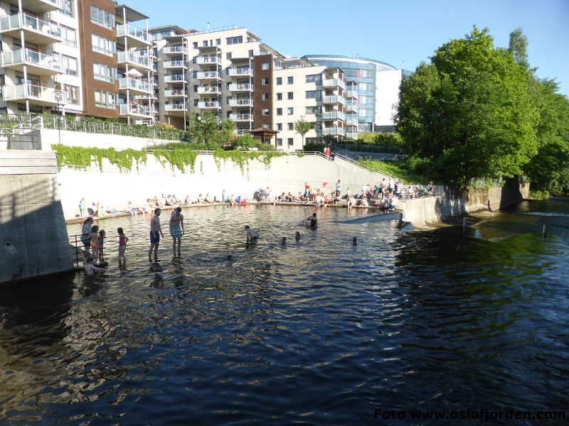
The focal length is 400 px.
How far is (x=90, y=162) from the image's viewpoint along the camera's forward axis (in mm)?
34281

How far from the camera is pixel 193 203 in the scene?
43.5m

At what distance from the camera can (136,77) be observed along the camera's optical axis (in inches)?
2093

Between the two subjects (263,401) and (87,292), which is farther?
(87,292)

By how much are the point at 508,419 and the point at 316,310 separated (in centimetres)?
595

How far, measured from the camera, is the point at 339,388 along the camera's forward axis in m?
8.02

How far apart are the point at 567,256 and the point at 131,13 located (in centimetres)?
5365

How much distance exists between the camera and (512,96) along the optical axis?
127 ft

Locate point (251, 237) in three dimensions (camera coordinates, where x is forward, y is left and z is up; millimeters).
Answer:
(21953, 1821, -1351)

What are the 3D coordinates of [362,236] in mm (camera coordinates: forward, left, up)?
(25109, -4906, -1501)

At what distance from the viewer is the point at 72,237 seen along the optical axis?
22781mm

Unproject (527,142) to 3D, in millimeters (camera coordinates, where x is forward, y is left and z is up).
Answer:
(40062, -24410, 7112)

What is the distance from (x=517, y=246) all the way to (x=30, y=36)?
142 ft

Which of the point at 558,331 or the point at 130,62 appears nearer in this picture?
the point at 558,331

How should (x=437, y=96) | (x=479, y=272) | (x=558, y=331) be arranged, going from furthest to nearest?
(x=437, y=96), (x=479, y=272), (x=558, y=331)

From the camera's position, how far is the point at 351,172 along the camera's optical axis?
45594 mm

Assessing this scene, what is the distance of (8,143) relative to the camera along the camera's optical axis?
2512 centimetres

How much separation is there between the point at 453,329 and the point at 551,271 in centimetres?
1021

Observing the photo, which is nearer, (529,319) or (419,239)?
(529,319)

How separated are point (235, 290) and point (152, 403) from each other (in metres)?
6.75

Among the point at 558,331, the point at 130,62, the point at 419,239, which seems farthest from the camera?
the point at 130,62

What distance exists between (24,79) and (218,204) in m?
21.4

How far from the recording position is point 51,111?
130ft
